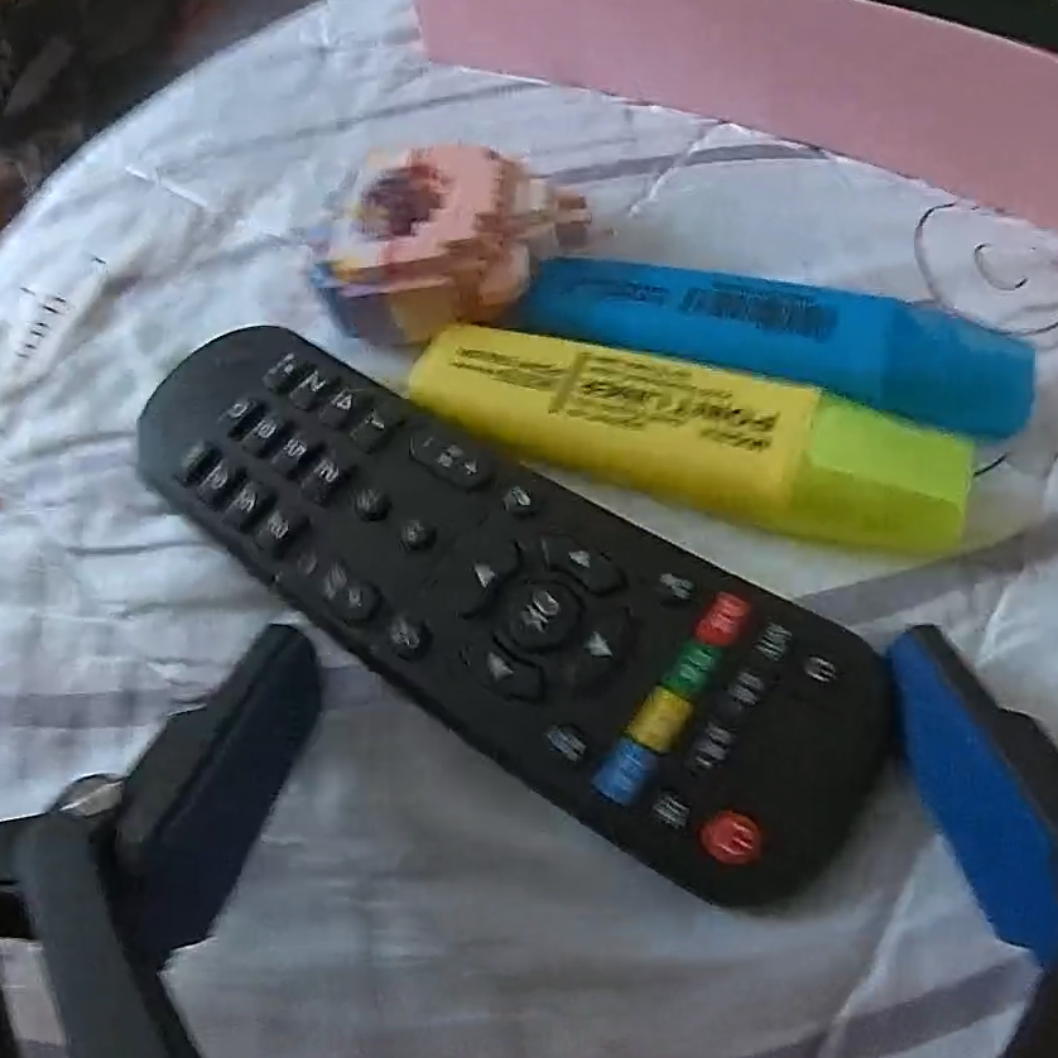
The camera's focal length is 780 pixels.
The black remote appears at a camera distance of 97 millimetres.
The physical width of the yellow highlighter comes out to 24 millimetres.
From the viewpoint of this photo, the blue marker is 126 millimetres away.
